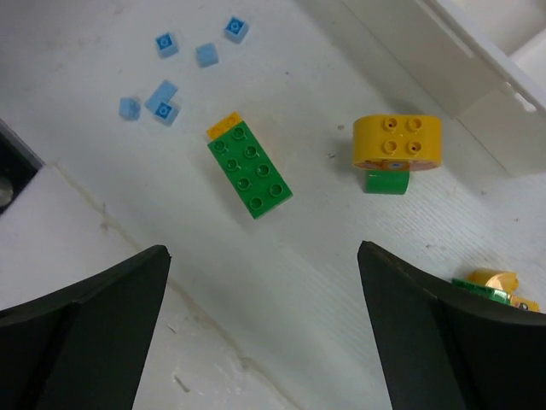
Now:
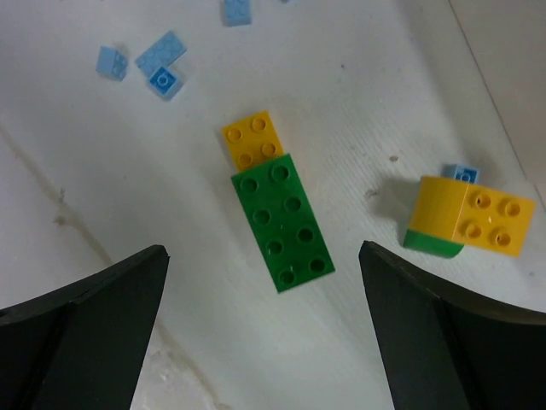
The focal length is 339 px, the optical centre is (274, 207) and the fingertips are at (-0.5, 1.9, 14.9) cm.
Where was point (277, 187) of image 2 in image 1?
[238, 142]
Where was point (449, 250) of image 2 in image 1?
[402, 185]
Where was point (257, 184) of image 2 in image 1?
[224, 143]
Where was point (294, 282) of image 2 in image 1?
[262, 206]
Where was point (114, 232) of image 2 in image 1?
[143, 227]
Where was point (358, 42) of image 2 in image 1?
[295, 54]
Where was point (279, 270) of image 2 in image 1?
[250, 198]
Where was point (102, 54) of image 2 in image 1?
[122, 103]
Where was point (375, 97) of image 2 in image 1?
[316, 88]
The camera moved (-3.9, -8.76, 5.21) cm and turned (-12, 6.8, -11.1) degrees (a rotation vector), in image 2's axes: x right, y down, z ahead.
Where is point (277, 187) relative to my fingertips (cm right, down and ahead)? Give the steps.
In image 1: (238, 142)
Lens distortion: small
With the camera's turn undone = (238, 142) rotated by (12, -6.8, 11.1) degrees = (215, 52)
Shift in y = 52 − 187 = -135 px
Pixels from centre = 52 − 207 = -155 px
Depth = (focal length × move down − pixels from centre × move ahead) / shift = (339 × (-8.76) − (-155) × 5.21) / (-135) = (-2969.64 − (-807.55)) / (-135) = -2162.09 / (-135) = 16.0 cm
Right of the camera = (x − centre x) × depth / focal length = (277 − 274) × 16.0 / 339 = 0.1 cm
Down from the camera = (y − centre y) × depth / focal length = (187 − 207) × 16.0 / 339 = -0.9 cm
Offset = (right, down, depth) − fingertips = (0.1, -0.9, 16.0) − (-0.5, 1.9, 14.9) = (0.6, -2.8, 1.1) cm
Would closing now pinch that exact spot? no
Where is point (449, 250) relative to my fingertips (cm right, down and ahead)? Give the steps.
In image 1: (402, 185)
Lens distortion: small
With the camera's turn undone = (402, 185) rotated by (12, -6.8, 11.1) degrees = (369, 136)
Shift in y = 136 − 250 = -114 px
Pixels from centre = 136 − 207 = -71 px
Depth = (focal length × move down − pixels from centre × move ahead) / shift = (339 × (-8.76) − (-71) × 5.21) / (-114) = (-2969.64 − (-369.91)) / (-114) = -2599.73 / (-114) = 22.8 cm
Right of the camera = (x − centre x) × depth / focal length = (449 − 274) × 22.8 / 339 = 11.8 cm
Down from the camera = (y − centre y) × depth / focal length = (250 − 207) × 22.8 / 339 = 2.9 cm
Offset = (right, down, depth) − fingertips = (11.8, 2.9, 22.8) − (-0.5, 1.9, 14.9) = (12.3, 1.0, 7.9) cm
Would closing now pinch that exact spot? no
